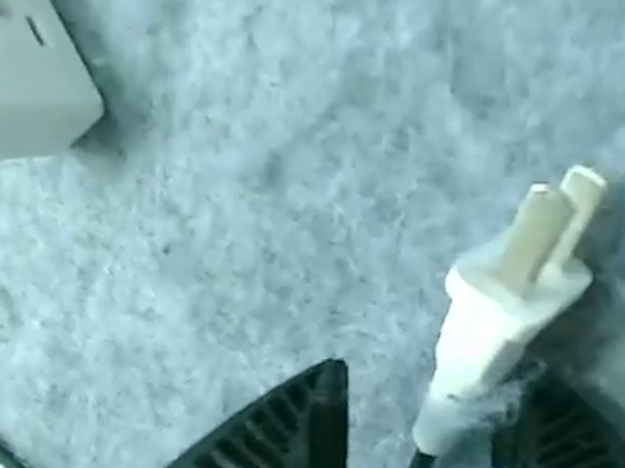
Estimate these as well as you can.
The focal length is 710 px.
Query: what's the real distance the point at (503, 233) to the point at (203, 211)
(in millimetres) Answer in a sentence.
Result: A straight line from the point at (503, 233) to the point at (203, 211) would be 62 millimetres long.
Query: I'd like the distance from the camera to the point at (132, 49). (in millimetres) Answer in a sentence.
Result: Along the camera's viewing axis, the point at (132, 49) is 143 millimetres out.
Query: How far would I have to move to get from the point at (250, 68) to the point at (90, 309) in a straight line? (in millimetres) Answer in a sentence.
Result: The distance of the point at (250, 68) from the point at (90, 309) is about 74 millimetres.
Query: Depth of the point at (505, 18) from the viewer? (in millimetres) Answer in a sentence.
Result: From the lens, the point at (505, 18) is about 96 millimetres away.
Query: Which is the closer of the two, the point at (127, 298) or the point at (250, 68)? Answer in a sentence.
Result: Of the point at (127, 298) and the point at (250, 68), nearest the camera position is the point at (250, 68).
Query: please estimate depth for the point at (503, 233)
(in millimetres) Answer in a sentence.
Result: The photo places the point at (503, 233) at a depth of 104 millimetres.
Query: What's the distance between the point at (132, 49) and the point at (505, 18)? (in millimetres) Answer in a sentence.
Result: The point at (132, 49) and the point at (505, 18) sit about 76 millimetres from each other.
